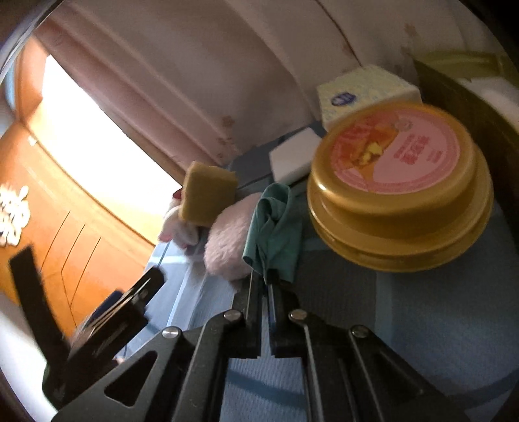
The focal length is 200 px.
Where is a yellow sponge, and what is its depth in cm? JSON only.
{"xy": [210, 188], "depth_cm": 19.5}
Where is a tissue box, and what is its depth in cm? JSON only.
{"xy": [365, 87], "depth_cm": 13.0}
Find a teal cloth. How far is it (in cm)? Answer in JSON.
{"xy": [272, 245], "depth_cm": 12.3}
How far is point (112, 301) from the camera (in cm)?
17.2
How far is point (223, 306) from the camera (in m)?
0.155
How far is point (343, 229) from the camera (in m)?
0.085
